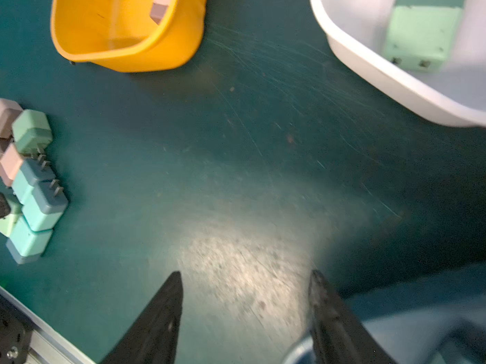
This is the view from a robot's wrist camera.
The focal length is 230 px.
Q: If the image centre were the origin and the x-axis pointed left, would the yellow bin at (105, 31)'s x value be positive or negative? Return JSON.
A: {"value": "positive"}
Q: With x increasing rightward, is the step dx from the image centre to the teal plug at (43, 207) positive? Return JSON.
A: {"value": "no"}
